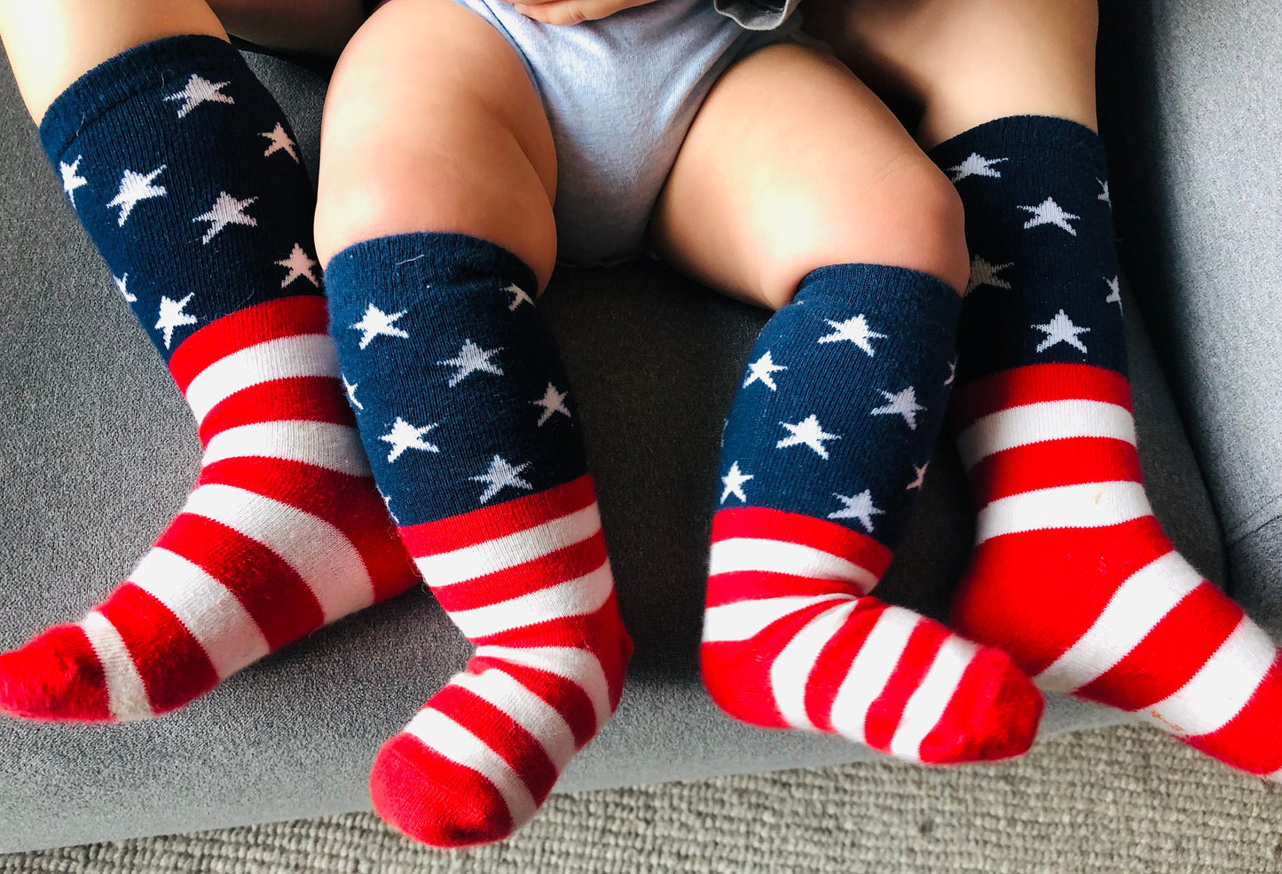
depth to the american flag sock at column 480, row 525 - 49.0 cm.
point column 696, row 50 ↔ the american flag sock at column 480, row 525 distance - 21.5 cm.
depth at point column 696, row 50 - 57.6 cm.
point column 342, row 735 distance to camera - 53.3 cm.
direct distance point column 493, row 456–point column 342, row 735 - 12.6 cm.
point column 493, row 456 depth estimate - 48.9 cm.
